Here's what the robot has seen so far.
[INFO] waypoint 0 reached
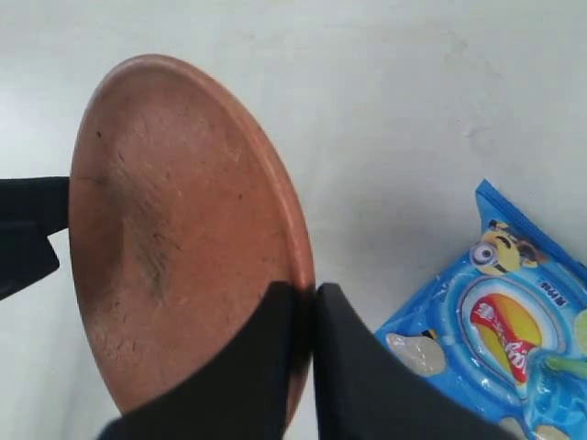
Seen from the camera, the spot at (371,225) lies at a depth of 308 mm.
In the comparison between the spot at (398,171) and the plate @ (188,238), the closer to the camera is the plate @ (188,238).
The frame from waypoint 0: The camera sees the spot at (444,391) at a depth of 235 mm.
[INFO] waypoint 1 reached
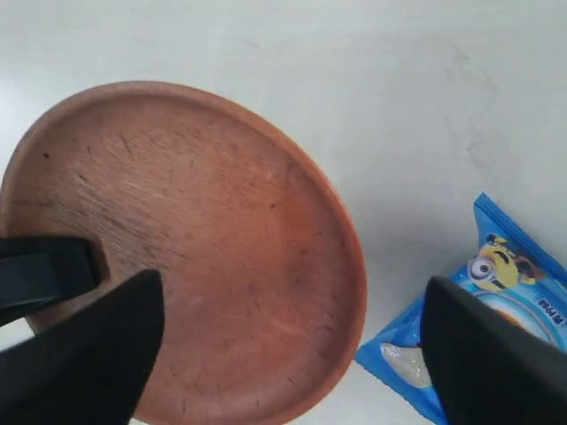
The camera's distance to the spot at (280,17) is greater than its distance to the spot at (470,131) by 89 mm.
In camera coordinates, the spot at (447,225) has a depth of 275 mm.
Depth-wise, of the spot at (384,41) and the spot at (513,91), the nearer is the spot at (513,91).
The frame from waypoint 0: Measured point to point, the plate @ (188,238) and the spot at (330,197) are 176 mm apart.
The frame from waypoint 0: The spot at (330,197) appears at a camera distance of 326 mm.
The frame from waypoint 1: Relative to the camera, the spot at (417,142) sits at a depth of 292 mm.
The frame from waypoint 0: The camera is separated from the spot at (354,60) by 328 mm.
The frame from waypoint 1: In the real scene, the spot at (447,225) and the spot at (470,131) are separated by 61 mm, point to point.
